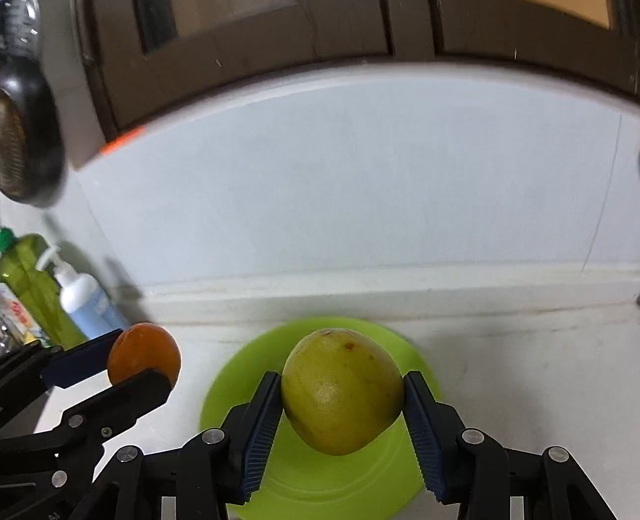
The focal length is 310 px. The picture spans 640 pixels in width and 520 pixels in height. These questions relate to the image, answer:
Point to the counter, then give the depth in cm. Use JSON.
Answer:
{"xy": [536, 381], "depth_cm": 22.6}

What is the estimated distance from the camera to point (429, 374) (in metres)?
0.244

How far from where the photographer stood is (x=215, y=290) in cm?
36.0

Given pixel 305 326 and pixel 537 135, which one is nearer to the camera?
pixel 537 135

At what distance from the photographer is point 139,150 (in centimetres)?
25.9

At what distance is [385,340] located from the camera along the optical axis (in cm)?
28.6

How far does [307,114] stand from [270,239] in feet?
0.438

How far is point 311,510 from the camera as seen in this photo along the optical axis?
174 mm

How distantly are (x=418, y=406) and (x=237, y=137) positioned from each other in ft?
0.805

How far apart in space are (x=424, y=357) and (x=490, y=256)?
12.6 cm

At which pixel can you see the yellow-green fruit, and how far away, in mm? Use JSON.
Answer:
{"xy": [342, 397], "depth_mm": 93}

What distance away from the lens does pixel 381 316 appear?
0.330 m

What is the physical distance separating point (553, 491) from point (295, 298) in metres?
0.305

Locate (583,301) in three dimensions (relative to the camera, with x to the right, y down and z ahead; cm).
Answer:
(32.2, 3.9, 26.8)

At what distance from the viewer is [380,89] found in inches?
8.13

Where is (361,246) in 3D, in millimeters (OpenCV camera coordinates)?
(41, -13, 300)

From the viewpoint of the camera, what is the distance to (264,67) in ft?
0.866

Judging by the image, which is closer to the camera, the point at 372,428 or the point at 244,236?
the point at 372,428

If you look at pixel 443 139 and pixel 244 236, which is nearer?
pixel 443 139
